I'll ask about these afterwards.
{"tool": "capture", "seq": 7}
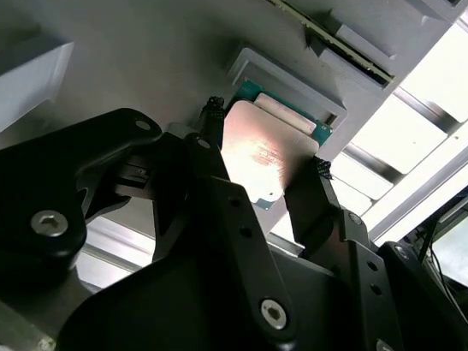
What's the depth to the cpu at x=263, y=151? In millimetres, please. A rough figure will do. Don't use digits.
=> One hundred forty-six millimetres
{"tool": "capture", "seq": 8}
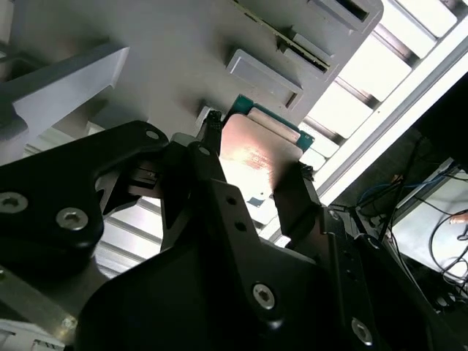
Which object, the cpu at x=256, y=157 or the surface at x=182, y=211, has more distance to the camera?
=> The cpu at x=256, y=157
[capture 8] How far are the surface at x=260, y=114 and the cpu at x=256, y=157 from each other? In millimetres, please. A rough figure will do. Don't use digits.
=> Twenty-two millimetres
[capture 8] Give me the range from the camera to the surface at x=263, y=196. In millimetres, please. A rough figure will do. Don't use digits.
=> One hundred sixty millimetres
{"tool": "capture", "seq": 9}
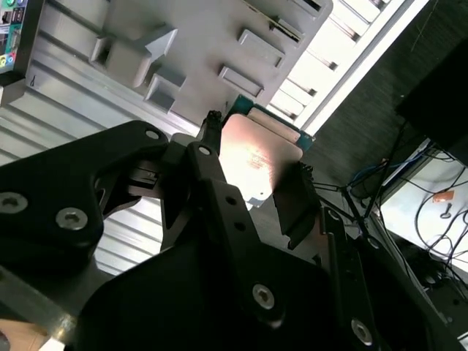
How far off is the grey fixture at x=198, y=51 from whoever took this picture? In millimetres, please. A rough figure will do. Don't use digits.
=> Three hundred forty-eight millimetres
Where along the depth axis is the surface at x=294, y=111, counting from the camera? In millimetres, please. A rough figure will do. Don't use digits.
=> Three hundred ninety-three millimetres
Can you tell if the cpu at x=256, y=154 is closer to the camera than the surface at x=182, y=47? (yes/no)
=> Yes
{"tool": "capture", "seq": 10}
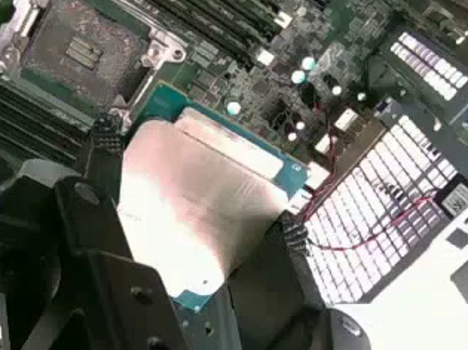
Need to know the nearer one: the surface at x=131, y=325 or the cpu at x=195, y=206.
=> The surface at x=131, y=325
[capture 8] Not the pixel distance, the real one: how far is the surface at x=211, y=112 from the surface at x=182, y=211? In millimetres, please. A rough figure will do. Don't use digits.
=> Sixty-six millimetres
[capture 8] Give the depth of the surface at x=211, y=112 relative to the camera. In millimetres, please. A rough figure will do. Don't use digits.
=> One hundred forty-five millimetres
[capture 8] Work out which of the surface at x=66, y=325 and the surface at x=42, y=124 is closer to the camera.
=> The surface at x=66, y=325
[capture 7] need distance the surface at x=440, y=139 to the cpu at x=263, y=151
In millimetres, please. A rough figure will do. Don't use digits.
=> One hundred nine millimetres
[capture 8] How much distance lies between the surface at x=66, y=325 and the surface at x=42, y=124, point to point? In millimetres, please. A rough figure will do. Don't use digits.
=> One hundred fourteen millimetres
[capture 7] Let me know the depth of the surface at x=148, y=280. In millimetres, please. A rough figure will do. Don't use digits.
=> Sixty-seven millimetres
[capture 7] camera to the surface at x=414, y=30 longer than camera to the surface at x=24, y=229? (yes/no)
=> Yes
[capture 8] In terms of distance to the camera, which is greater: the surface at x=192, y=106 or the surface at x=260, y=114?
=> The surface at x=192, y=106
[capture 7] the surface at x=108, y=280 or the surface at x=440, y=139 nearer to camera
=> The surface at x=440, y=139
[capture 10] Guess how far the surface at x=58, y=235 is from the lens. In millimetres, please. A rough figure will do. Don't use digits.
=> Ninety-seven millimetres
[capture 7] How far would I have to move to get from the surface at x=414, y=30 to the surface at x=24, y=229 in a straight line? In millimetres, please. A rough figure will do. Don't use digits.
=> One hundred sixty-two millimetres
